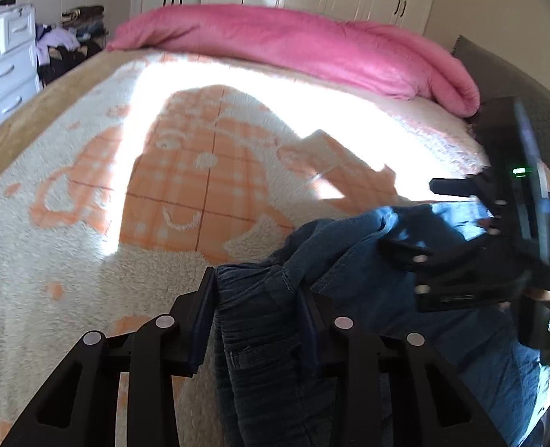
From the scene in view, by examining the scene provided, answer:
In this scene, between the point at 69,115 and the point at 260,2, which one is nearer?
the point at 69,115

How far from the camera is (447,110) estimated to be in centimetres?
94.5

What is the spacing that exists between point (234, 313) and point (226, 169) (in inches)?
6.11

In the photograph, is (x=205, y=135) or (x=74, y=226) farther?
(x=205, y=135)

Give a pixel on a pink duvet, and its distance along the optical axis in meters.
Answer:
(296, 44), 0.535 meters

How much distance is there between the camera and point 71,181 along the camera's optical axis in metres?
0.18

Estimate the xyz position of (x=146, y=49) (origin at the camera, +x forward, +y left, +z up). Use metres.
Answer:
(0.534, 0.378, 0.526)

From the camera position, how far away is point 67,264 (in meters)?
0.13

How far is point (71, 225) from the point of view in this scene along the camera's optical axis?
15.1cm

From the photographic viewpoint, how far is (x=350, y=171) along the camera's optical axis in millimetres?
289

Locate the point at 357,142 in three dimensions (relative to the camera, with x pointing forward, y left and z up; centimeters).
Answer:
(35.0, -12.9, 12.2)

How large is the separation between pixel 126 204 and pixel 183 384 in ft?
0.49

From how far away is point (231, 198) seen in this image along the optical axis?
0.21 meters

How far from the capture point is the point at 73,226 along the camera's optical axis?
152 mm

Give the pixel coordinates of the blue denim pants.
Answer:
(356, 311)

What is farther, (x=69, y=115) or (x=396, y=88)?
(x=396, y=88)

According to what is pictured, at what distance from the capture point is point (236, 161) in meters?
0.25

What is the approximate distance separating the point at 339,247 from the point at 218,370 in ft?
0.35

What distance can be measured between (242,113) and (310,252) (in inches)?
10.30
